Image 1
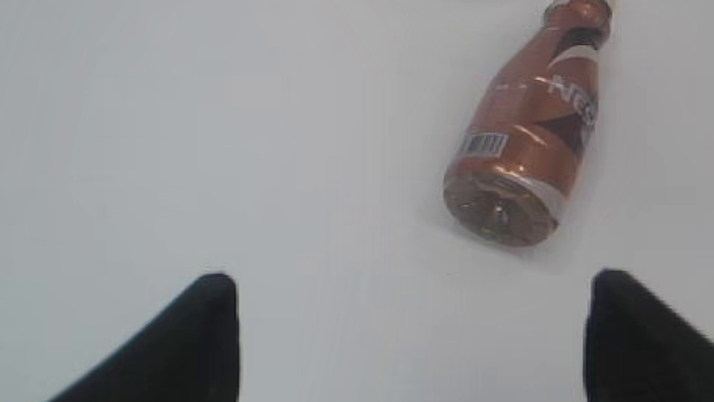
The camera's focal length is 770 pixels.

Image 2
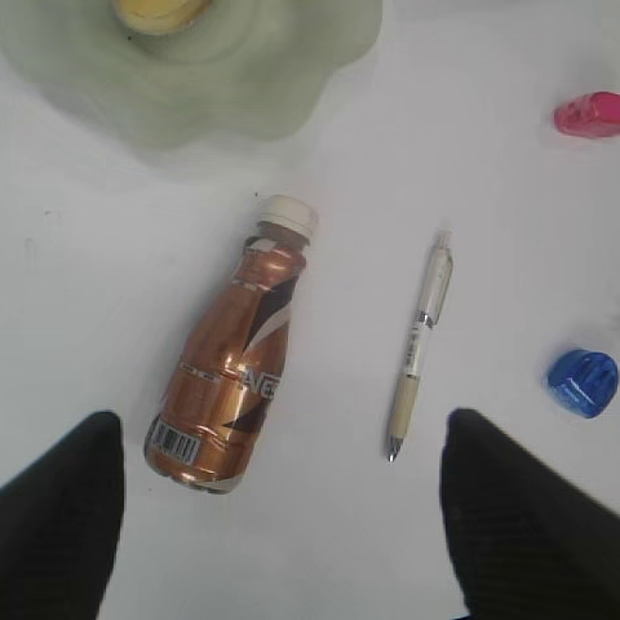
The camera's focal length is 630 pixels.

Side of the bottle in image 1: right.
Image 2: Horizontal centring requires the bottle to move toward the right.
